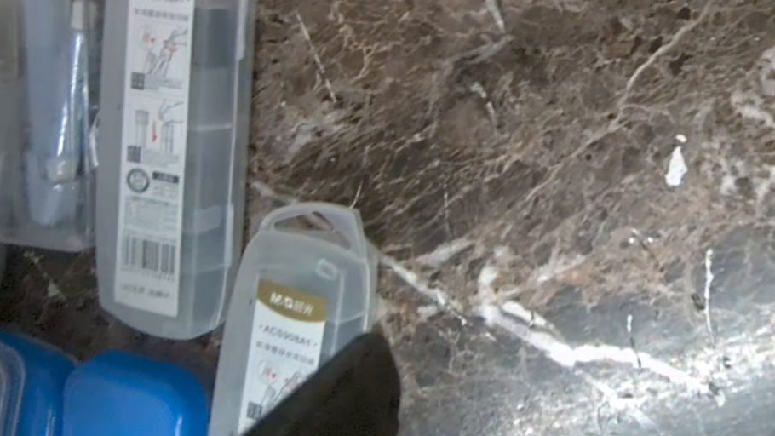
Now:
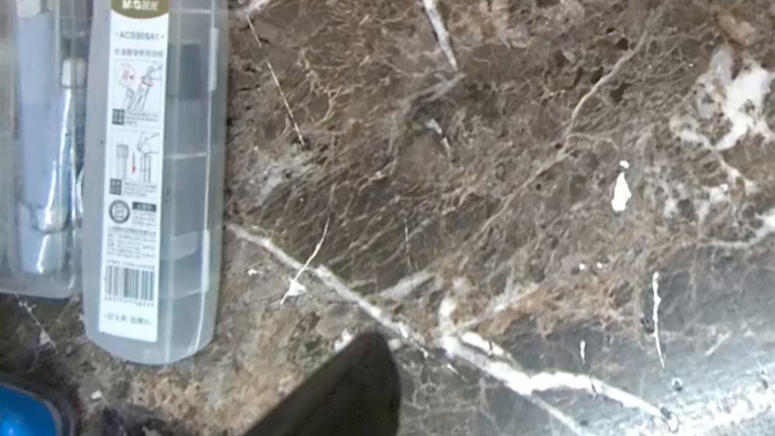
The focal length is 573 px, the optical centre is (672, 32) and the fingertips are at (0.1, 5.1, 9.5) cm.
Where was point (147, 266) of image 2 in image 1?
[168, 239]
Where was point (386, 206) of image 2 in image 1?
[424, 170]
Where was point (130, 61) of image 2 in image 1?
[151, 23]
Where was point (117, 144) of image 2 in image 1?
[136, 109]
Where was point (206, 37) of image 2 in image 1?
[235, 3]
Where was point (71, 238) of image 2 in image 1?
[85, 189]
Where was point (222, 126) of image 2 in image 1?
[247, 84]
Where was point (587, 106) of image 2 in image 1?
[643, 76]
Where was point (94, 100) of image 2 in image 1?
[111, 59]
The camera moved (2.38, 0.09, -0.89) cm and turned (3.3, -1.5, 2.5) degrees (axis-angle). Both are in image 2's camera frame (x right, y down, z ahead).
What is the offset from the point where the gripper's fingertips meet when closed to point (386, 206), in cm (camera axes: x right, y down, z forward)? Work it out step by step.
Same point in image 1: (424, 170)
Lens distortion: small
With the camera's turn undone = (424, 170) rotated by (-3.3, 1.5, -2.5) degrees = (445, 214)
Parallax in x = 445 - 386 = 59 px
Pixels from centre = 445 - 672 = -227 px
Depth = (focal length · move right - pixels from centre · move ahead) / parallax = (573 · 2.38 - (-227) · (-0.89)) / 59 = (1363.74 - 202.03) / 59 = 1161.71 / 59 = 19.7 cm
Right of the camera ≈ -9.9 cm
Down from the camera ≈ 5.6 cm
From the fingertips = (right, down, depth) - fingertips = (-9.9, 5.6, 19.7) - (0.1, 5.1, 9.5) = (-10.0, 0.5, 10.2) cm
Between the fingers? no
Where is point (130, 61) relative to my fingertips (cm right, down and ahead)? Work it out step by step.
Same point in image 1: (151, 23)
Lens distortion: small
With the camera's turn undone = (151, 23) rotated by (-3.3, 1.5, -2.5) degrees = (178, 78)
Parallax in x = 178 - 130 = 48 px
Pixels from centre = 178 - 672 = -494 px
Depth = (focal length · move right - pixels from centre · move ahead) / parallax = (573 · 2.38 - (-494) · (-0.89)) / 48 = (1363.74 - 439.66) / 48 = 924.08 / 48 = 19.3 cm
Right of the camera = (x - centre x) · depth / focal length = (130 - 672) · 19.3 / 573 = -18.3 cm
Down from the camera = (y - centre y) · depth / focal length = (61 - 32) · 19.3 / 573 = 1.0 cm
From the fingertips = (right, down, depth) - fingertips = (-18.3, 1.0, 19.3) - (0.1, 5.1, 9.5) = (-18.4, -4.1, 9.8) cm
Between the fingers? no
